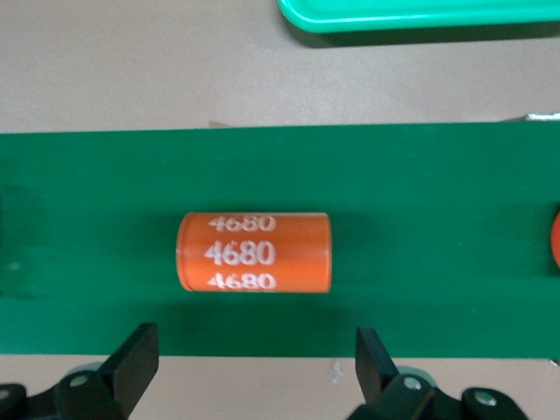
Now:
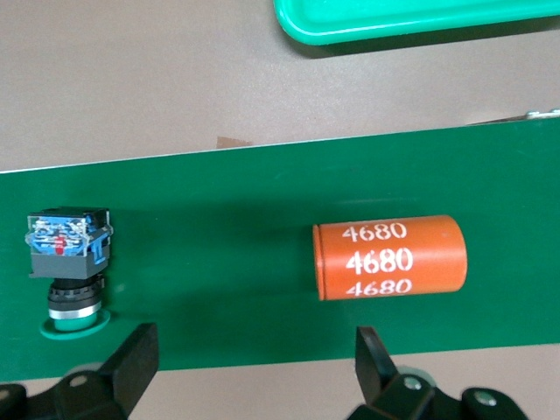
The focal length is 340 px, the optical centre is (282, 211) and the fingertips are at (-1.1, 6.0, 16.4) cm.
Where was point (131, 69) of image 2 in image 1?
[127, 45]
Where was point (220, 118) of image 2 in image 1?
[214, 102]
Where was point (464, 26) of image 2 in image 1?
[469, 25]
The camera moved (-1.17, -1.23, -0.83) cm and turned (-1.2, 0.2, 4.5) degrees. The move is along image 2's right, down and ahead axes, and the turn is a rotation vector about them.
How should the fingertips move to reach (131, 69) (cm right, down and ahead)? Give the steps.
Match in image 1: (127, 45)
Lens distortion: small
Corrected for the turn = (127, 45) rotated by (1.2, -0.2, -4.5) degrees = (111, 49)
Shift in x = 111 - 131 = -20 px
Pixels from centre = 111 - 282 = -171 px
Depth = (focal length · move right - pixels from centre · move ahead) / shift = (340 · (-1.17) - (-171) · (-0.83)) / (-20) = (-397.8 - 141.93) / (-20) = -539.73 / (-20) = 27.0 cm
Right of the camera ≈ -12.1 cm
Down from the camera ≈ -11.4 cm
From the fingertips = (right, down, depth) - fingertips = (-12.1, -11.4, 27.0) - (-1.1, 6.0, 16.4) = (-11.0, -17.4, 10.6) cm
Would closing now pinch that exact spot? no
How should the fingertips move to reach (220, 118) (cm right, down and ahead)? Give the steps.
Match in image 1: (214, 102)
Lens distortion: small
Corrected for the turn = (214, 102) rotated by (1.2, -0.2, -4.5) degrees = (204, 100)
Shift in y = 100 - 118 = -18 px
Pixels from centre = 100 - 211 = -111 px
Depth = (focal length · move down - pixels from centre · move ahead) / shift = (340 · (-1.23) - (-111) · (-0.83)) / (-18) = (-418.2 - 92.13) / (-18) = -510.33 / (-18) = 28.4 cm
Right of the camera = (x - centre x) · depth / focal length = (220 - 282) · 28.4 / 340 = -5.2 cm
Down from the camera = (y - centre y) · depth / focal length = (118 - 211) · 28.4 / 340 = -7.8 cm
From the fingertips = (right, down, depth) - fingertips = (-5.2, -7.8, 28.4) - (-1.1, 6.0, 16.4) = (-4.1, -13.8, 12.0) cm
Would closing now pinch that exact spot? no
